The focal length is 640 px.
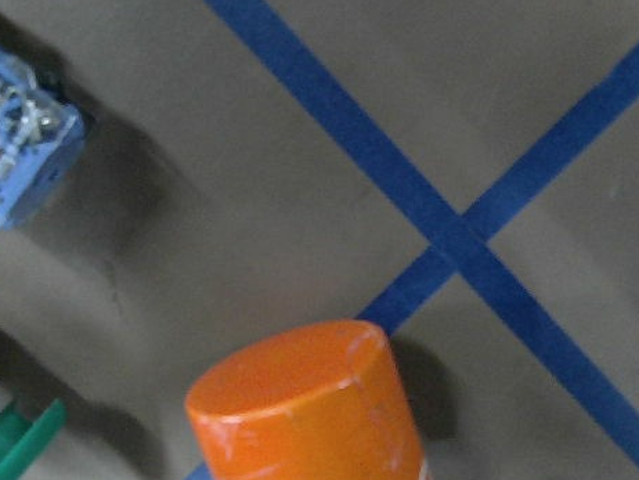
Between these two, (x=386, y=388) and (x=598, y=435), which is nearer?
(x=386, y=388)

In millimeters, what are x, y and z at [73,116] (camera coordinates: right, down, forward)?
(-49, -25, 128)

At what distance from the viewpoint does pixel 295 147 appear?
6.13 inches

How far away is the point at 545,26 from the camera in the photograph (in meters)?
0.157

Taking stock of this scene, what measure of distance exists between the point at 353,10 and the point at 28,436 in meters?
0.121

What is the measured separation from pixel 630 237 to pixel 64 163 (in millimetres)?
140

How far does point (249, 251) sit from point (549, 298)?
0.078m

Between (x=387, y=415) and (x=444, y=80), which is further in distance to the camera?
(x=444, y=80)

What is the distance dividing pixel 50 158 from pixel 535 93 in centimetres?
11.3

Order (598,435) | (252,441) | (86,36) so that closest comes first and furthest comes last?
1. (252,441)
2. (86,36)
3. (598,435)

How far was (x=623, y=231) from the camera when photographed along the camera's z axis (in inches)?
6.55

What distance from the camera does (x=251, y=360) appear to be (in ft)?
0.473

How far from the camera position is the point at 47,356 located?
158 mm

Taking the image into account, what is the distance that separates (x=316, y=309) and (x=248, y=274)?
1.9 centimetres

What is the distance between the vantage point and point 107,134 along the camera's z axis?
0.496 ft

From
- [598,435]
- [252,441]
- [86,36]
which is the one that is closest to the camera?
[252,441]

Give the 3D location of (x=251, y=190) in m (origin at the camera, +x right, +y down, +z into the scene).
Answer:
(-0.017, -0.012, 0.156)

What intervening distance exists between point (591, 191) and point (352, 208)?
61mm

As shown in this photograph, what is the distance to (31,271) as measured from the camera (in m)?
0.154

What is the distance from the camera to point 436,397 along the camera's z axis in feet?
0.552

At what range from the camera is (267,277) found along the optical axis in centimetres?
16.0

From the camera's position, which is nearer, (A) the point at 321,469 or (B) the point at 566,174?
(A) the point at 321,469

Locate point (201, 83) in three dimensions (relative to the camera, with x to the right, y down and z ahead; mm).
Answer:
(-28, -37, 152)
